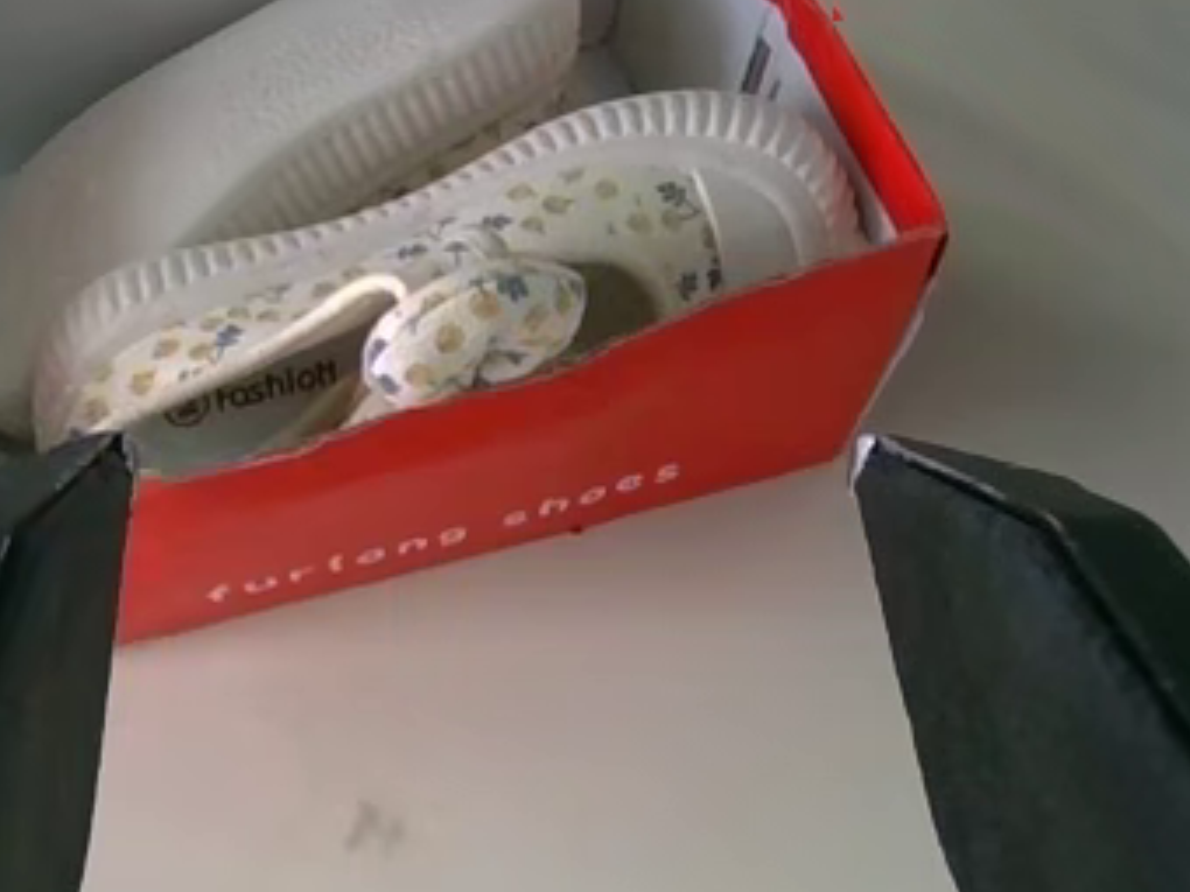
- how long is the shoe at (631, 211) actually, not in the image
Give it in inches. Digits only.
= 6
